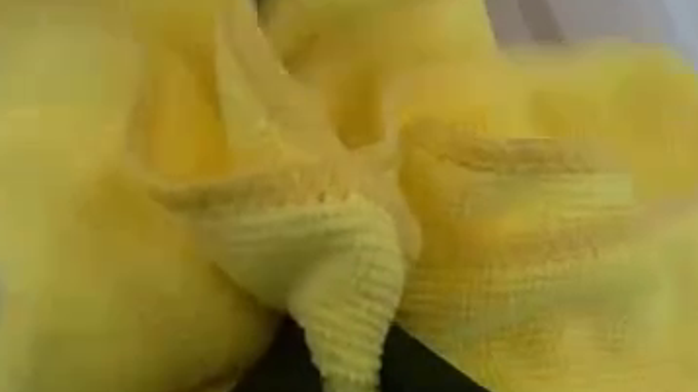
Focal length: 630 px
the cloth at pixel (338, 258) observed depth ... 0.090 m
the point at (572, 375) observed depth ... 0.113 m
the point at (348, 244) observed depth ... 0.091 m
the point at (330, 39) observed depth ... 0.137 m
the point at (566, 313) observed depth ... 0.114 m
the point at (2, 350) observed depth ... 0.097 m
